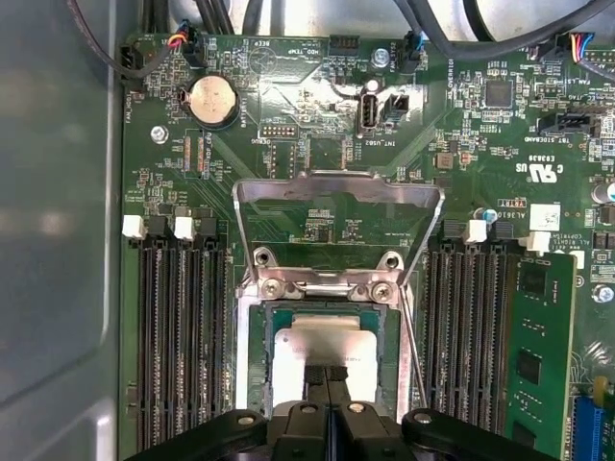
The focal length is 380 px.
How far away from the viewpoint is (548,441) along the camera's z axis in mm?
138

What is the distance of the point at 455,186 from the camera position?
165mm

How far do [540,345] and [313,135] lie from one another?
122 millimetres

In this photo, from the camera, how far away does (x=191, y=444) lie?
9.1 cm

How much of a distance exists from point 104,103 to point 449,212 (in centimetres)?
15.2

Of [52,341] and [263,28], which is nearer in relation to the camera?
[52,341]

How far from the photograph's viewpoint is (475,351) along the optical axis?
163 millimetres

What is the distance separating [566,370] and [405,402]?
0.064m

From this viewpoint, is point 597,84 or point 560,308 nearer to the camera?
point 560,308

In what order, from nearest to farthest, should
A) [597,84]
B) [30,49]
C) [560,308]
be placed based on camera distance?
1. [30,49]
2. [560,308]
3. [597,84]

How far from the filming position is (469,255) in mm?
160

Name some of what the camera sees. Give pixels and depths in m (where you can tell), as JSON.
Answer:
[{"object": "cpu cover", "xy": [336, 183]}, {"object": "thin wire lever", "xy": [413, 356]}, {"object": "green circuit board", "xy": [317, 115], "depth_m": 0.165}]

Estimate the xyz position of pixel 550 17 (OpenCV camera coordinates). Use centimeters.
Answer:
(11.4, -10.1, 17.6)

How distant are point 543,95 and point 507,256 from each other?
72mm

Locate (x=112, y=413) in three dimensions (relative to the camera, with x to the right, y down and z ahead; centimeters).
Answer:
(-8.5, 7.9, 16.7)

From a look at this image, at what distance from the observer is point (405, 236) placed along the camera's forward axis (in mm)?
165

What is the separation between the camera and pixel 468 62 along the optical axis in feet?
0.536

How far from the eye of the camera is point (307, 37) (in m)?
0.164
